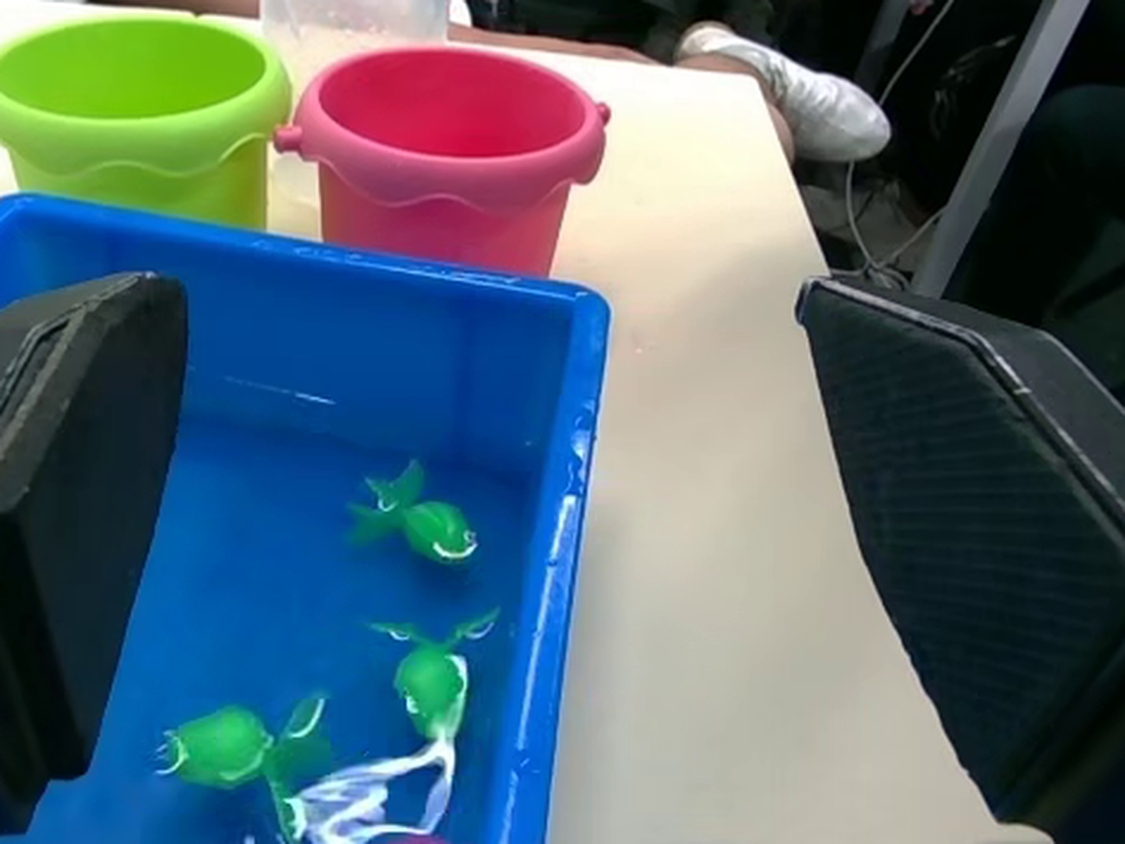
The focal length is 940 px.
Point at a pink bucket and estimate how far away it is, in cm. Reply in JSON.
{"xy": [453, 172], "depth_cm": 30.5}
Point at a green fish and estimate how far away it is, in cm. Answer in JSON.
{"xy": [431, 683], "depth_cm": 23.0}
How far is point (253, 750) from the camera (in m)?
0.21
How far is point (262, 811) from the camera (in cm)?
21.1
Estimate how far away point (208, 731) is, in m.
0.21
